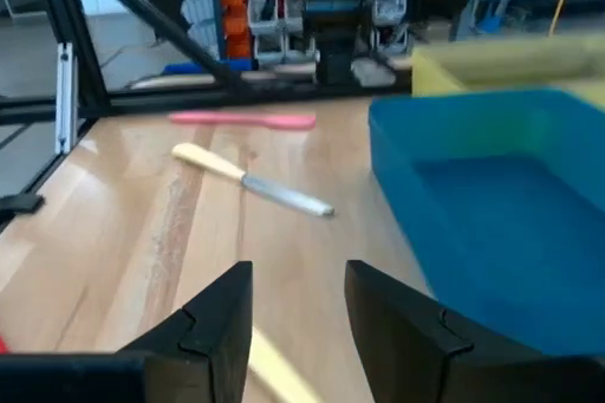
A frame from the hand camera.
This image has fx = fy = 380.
<question>What is the distance between the camera and the cream-handled knife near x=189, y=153? I need it in mm. Just the number.</question>
<answer>437</answer>
<question>Would the hand remain short of the blade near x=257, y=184 following a 600 millimetres forward move along its axis? Return a boolean.</question>
<answer>False</answer>
<question>How far sideways must you move the gripper to be aligned with the blade? I need it in mm. Just the number. Positive means right.</question>
<answer>-15</answer>
<question>What's the approach distance from the fingertips to the blue tray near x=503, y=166? I need it in mm. Just the number.</question>
<answer>273</answer>
<question>Say whether the arm needs to shift left or right to align with the blue tray.</question>
<answer>right</answer>
<question>For the cream-handled knife, what's the left/right correction for the gripper? I need it in mm. Just the number. Positive means right.</question>
<answer>-92</answer>
